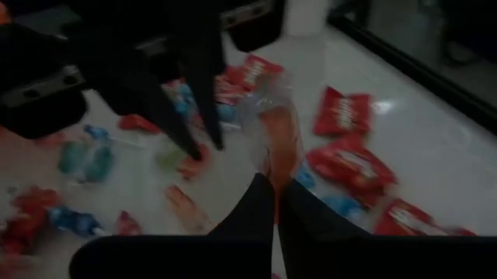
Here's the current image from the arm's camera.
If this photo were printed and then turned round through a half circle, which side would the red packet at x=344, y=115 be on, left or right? Left.
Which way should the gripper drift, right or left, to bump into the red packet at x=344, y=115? Right.
